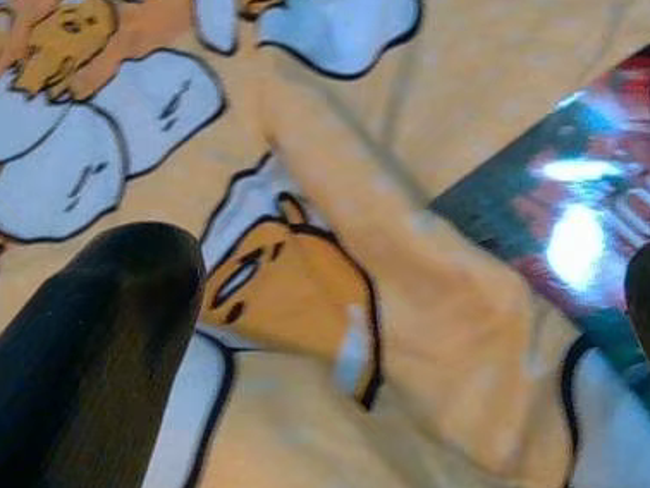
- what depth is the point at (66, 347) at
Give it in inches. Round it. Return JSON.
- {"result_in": 3}
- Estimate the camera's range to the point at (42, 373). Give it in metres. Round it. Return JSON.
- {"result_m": 0.07}
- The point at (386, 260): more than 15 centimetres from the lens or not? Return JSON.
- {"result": true}
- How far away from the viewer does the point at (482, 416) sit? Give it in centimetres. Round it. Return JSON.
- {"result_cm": 27}
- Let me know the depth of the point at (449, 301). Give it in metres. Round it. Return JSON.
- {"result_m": 0.29}
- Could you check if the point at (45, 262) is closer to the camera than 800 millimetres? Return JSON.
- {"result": true}
